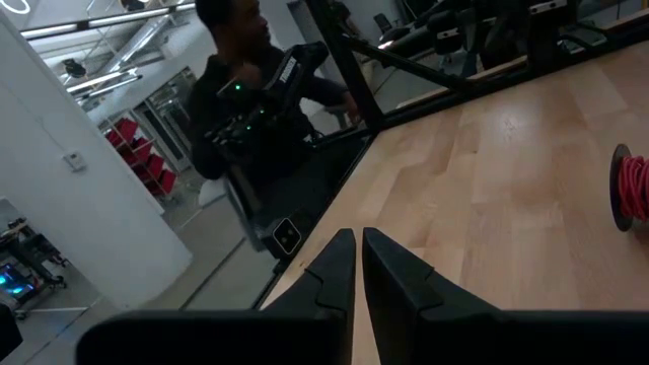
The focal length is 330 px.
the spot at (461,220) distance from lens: 37 centimeters
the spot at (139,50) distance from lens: 472 centimeters
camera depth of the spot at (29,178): 205 centimeters
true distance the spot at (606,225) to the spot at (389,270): 30 centimeters
